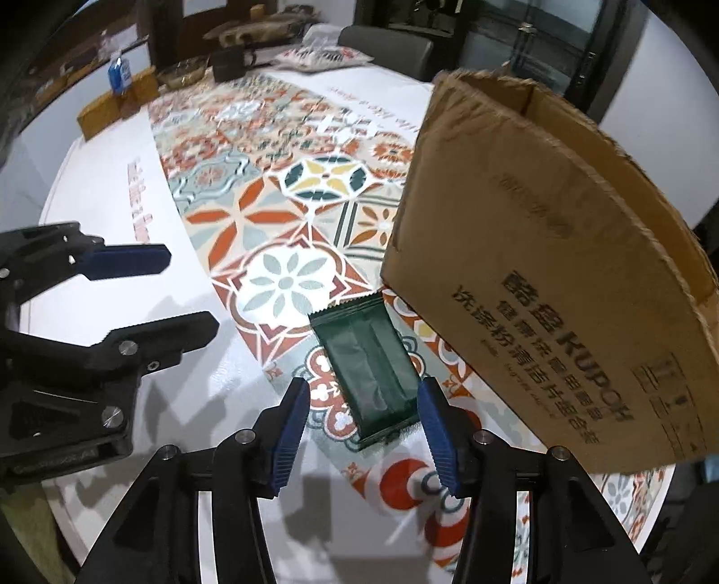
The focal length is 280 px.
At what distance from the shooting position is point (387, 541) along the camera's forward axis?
0.413ft

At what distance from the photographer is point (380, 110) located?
0.364 meters

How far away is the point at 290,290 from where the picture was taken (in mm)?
197

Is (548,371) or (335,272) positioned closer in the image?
(548,371)

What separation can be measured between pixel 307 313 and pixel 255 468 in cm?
13.2

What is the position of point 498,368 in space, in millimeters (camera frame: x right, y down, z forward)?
(83, 37, 155)

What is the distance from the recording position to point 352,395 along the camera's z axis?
0.160 meters

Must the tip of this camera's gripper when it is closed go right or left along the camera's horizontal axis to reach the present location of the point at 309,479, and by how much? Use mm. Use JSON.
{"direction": "left", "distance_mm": 34}

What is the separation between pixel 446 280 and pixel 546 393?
8.9cm

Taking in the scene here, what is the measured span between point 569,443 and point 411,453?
0.363 ft

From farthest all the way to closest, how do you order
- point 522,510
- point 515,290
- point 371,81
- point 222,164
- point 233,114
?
point 371,81
point 233,114
point 222,164
point 522,510
point 515,290

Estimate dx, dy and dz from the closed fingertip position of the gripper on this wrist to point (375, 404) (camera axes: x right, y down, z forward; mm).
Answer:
(6, 20, 27)

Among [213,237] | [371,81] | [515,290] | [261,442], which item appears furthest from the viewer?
[371,81]

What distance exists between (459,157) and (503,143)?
21 millimetres

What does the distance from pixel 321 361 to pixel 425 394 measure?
0.285ft

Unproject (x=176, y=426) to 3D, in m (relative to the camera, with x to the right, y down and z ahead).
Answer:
(-0.126, 0.079, 0.143)

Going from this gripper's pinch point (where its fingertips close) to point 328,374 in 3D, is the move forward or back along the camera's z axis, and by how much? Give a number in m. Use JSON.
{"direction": "forward", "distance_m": 0.044}

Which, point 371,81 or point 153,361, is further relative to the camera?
point 371,81

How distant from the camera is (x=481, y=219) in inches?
4.06

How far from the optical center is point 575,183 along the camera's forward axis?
6.2cm

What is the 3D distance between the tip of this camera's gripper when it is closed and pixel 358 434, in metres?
0.046

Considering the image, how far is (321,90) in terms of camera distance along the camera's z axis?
15.57 inches

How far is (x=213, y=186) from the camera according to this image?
0.245 m

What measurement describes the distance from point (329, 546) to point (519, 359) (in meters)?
0.158

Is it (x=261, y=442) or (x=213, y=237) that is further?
(x=213, y=237)

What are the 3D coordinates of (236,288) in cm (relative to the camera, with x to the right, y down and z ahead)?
(-9.6, -1.6, 19.4)

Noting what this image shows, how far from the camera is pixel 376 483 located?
144 millimetres
